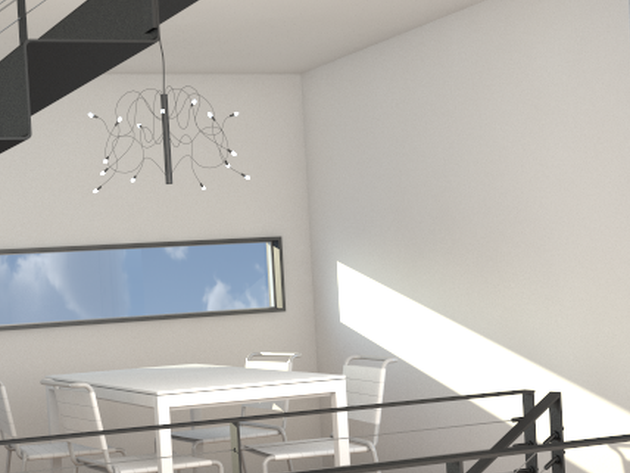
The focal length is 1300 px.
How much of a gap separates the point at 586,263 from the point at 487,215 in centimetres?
67

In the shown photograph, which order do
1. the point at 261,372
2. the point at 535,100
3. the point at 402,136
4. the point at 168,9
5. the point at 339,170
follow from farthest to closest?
the point at 339,170
the point at 402,136
the point at 535,100
the point at 261,372
the point at 168,9

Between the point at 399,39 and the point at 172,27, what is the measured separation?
1188 millimetres

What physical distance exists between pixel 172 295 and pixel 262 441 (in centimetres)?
93

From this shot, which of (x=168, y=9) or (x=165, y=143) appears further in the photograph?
(x=165, y=143)

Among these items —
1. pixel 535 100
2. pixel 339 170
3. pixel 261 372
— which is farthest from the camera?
pixel 339 170

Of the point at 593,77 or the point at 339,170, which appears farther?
the point at 339,170

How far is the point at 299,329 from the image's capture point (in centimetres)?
717

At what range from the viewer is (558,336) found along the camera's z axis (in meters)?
5.34

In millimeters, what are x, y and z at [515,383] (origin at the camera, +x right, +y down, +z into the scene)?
(837, 622, 5599)

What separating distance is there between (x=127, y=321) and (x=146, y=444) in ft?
2.13

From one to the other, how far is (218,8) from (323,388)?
1754 mm

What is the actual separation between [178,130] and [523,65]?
210 cm

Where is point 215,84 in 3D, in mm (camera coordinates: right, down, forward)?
(-534, -805, 7028)

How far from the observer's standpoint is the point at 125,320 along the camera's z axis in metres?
6.70

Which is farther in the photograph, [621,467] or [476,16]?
[476,16]

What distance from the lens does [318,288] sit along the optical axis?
7154 mm

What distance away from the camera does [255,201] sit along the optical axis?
23.3 feet

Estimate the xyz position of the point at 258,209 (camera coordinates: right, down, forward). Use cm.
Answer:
(-31, -14, 710)

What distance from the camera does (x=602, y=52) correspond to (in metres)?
5.08

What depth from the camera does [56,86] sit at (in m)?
2.70

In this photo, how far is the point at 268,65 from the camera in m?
6.90

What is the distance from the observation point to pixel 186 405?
14.2 feet
